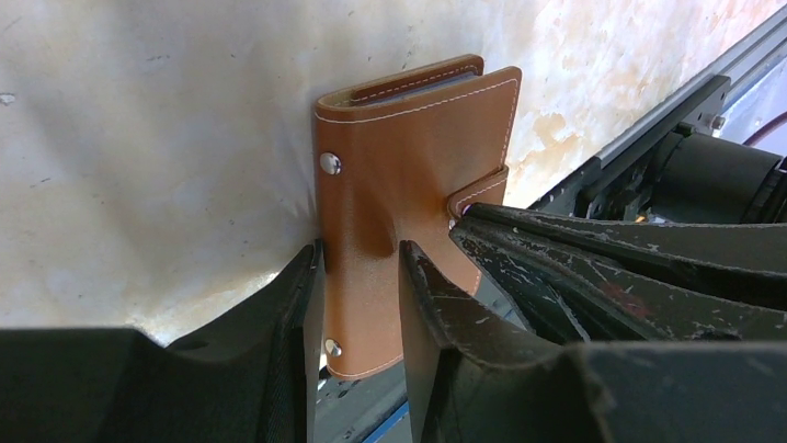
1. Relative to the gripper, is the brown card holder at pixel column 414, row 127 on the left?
no
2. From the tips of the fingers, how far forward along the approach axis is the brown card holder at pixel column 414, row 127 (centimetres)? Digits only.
2.2
